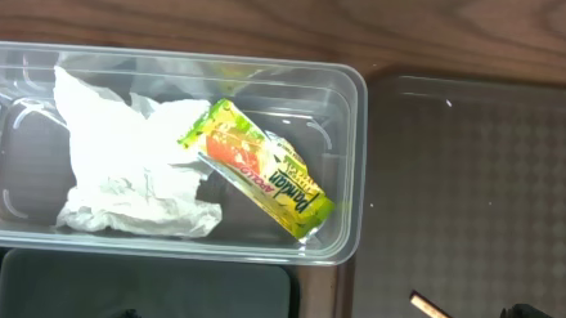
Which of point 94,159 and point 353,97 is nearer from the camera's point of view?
point 353,97

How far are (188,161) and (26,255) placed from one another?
0.165 meters

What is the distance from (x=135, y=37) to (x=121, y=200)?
0.157 m

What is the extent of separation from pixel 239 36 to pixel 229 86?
0.252ft

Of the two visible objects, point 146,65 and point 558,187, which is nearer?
point 146,65

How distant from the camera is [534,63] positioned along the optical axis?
37.8cm

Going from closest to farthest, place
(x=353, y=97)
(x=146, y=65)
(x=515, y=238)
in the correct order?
(x=353, y=97) → (x=146, y=65) → (x=515, y=238)

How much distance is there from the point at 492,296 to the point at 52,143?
0.411 m

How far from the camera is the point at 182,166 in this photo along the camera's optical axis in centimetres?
35.6

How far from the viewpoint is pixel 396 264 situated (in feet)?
1.152

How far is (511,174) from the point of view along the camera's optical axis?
1.178 feet

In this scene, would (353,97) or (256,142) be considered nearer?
(353,97)

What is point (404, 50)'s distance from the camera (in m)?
0.389

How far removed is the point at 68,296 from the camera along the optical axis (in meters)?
0.365

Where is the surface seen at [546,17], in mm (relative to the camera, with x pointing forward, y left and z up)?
(386, -253, 137)

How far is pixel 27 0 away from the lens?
1.392 feet

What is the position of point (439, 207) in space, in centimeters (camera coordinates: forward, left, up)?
(35.8, -13.8, -4.3)

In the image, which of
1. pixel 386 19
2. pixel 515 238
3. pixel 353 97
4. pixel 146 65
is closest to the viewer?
pixel 353 97

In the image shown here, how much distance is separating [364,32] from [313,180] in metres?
0.150

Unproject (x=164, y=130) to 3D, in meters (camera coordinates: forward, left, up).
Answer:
(0.354, 0.097, 0.023)

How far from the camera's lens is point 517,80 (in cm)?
37.6

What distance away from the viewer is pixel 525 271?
0.342m

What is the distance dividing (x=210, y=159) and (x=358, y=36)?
0.179 meters
